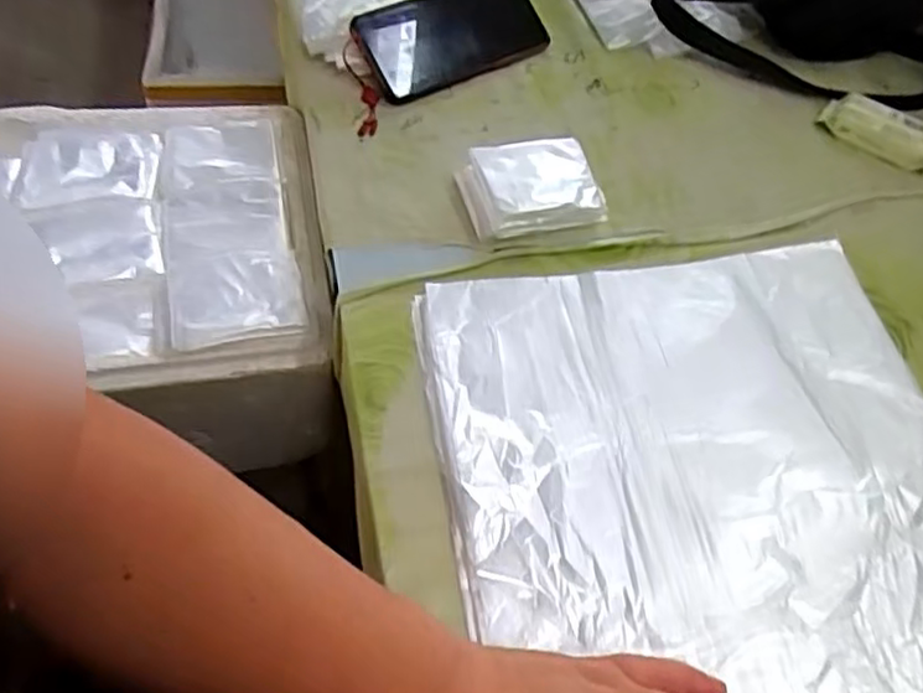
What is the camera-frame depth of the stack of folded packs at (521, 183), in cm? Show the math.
Edge pixels: (461, 198), (593, 176)
Actual span across the view ≈ 9.4 cm
Span in pixels = √((593 − 461)² + (198 − 176)²) = 134 px
Focal length ≈ 800 px
Depth = focal length × actual span / span in pixels = 800 × 9.4 / 134 = 56.1 cm
